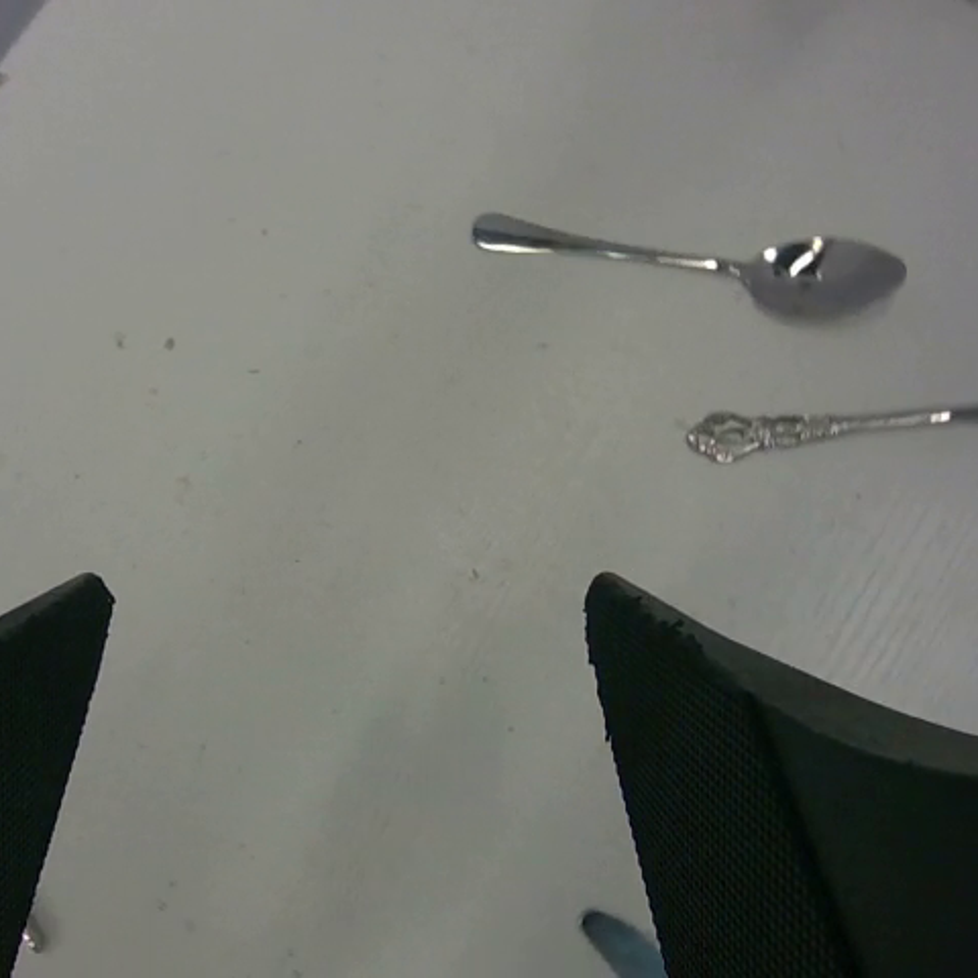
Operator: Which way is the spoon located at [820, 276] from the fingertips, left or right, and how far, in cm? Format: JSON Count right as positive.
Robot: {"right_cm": 18.2}
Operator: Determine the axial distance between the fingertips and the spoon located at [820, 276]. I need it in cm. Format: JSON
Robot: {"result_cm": 18.8}
